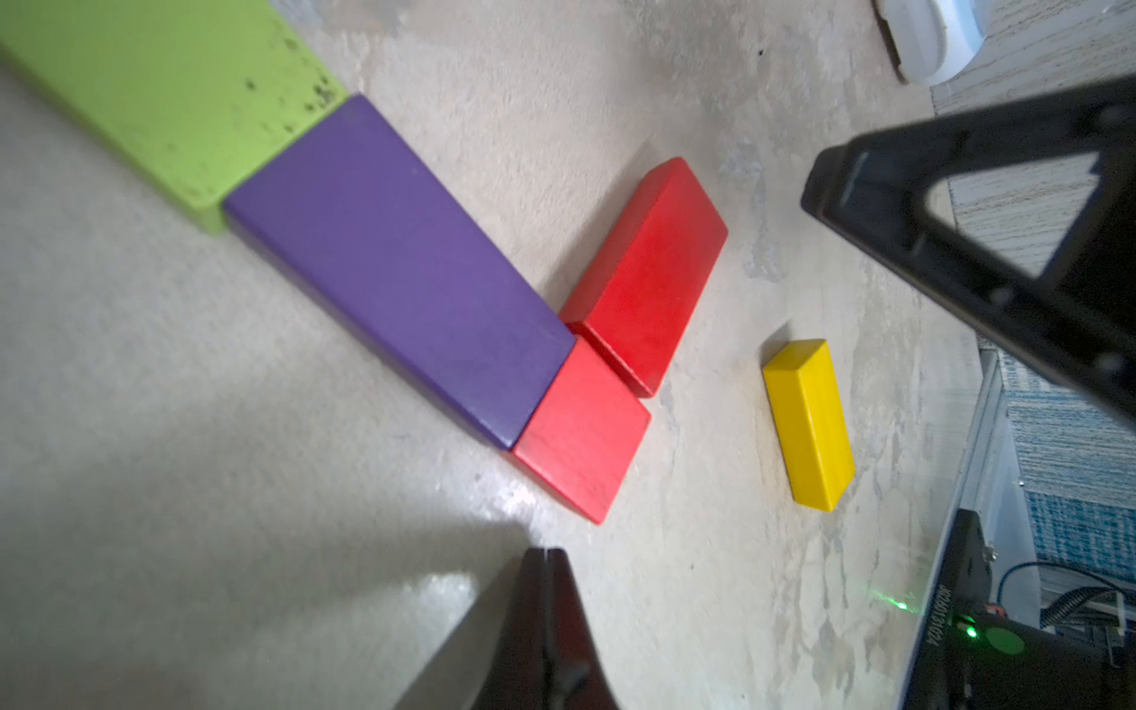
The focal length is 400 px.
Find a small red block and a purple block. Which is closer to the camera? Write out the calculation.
Small red block: at (586, 430), depth ≈ 9.1 cm
Purple block: at (349, 213), depth ≈ 6.5 cm
Comparison: 6.5 < 9.1
Closer to the camera: purple block
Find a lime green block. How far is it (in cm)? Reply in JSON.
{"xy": [199, 84], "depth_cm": 5.5}
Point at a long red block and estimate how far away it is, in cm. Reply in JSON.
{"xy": [633, 302], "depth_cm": 10.2}
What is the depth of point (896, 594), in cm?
23.1
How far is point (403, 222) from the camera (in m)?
0.070
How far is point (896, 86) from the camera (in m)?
0.266
